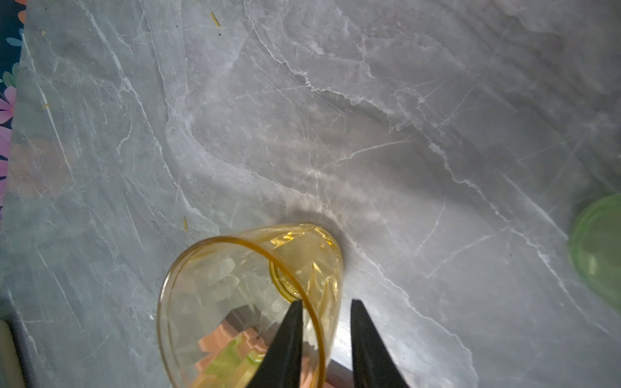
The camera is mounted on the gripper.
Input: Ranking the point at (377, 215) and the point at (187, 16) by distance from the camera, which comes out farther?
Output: The point at (187, 16)
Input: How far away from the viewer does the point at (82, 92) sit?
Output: 252 mm
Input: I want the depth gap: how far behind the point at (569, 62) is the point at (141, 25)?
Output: 94 mm
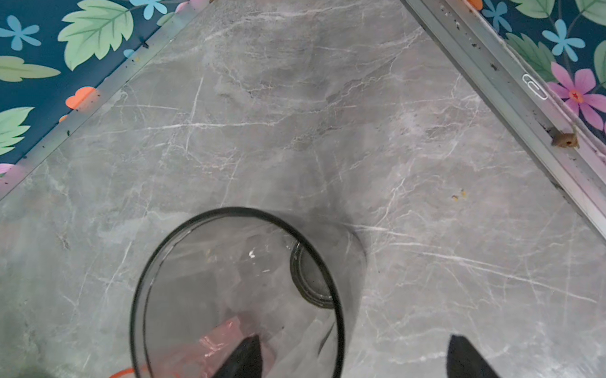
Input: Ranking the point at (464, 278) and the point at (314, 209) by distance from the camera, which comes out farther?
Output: The point at (314, 209)
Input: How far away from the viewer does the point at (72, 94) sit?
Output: 357 mm
